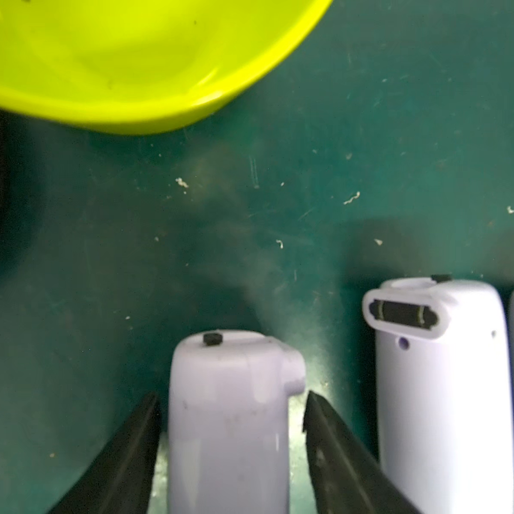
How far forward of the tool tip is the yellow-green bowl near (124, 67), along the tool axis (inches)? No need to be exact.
2
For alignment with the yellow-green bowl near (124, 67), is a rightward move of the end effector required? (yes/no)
No.
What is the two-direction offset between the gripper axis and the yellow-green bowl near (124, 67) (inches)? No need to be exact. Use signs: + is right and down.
[-1, -4]
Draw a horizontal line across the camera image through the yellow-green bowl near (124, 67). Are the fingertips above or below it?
Below.
